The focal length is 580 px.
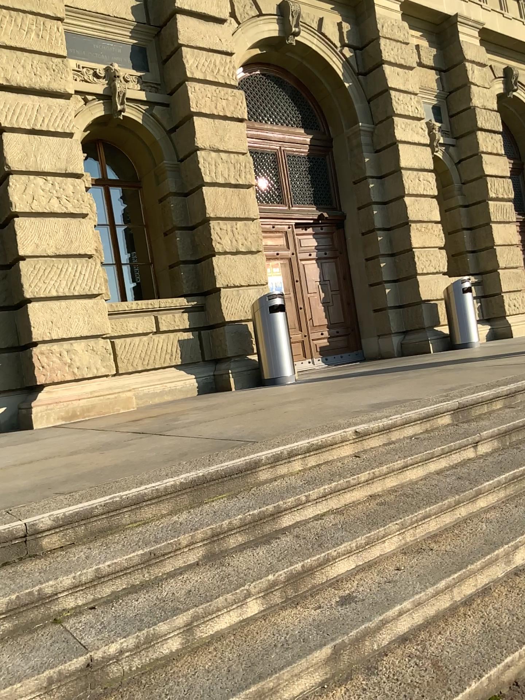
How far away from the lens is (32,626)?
6.07 ft

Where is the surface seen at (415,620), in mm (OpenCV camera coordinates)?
(552, 994, 2074)

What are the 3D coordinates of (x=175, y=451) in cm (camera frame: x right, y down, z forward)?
(-46, 58, 308)

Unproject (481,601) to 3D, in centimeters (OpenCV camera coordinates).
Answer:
(83, 97, 218)

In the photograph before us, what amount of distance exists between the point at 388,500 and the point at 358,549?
1.28ft

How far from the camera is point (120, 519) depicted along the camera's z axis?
2.37 metres

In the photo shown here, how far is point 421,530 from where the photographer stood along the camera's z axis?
8.20 feet

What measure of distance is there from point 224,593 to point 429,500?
1125 mm

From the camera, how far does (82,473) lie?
9.04 feet

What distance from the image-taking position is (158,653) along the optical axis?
183cm

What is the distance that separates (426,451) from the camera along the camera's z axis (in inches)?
129

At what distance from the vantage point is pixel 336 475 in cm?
288

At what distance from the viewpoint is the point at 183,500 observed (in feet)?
8.37

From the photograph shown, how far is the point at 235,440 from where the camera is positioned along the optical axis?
3230mm

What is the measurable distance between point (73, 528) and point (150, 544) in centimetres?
33

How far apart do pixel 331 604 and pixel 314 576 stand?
179 mm

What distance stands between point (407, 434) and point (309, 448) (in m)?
0.69
